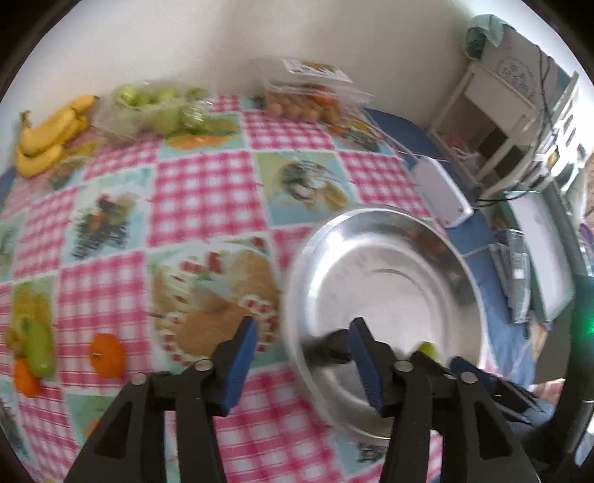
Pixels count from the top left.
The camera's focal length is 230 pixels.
Estimate the camera's range to the spot at <122, 318>.
14.7 centimeters.
Estimate the camera's range to the spot at <245, 173>.
24.3 centimeters.
Estimate the camera's range to the spot at <294, 180>.
25.5 centimeters.
